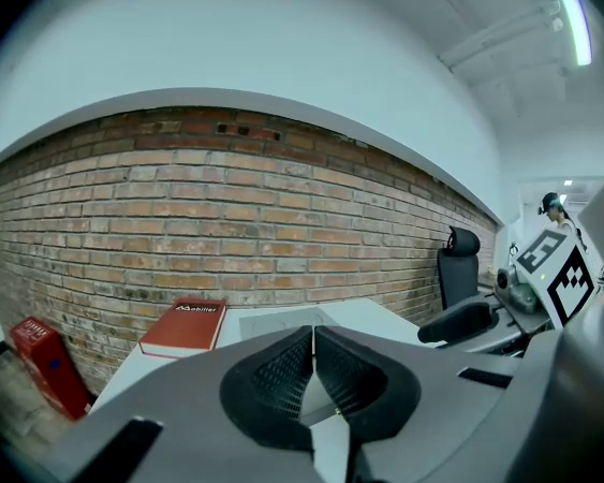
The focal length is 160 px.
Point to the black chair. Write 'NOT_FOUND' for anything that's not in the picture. <459, 271>
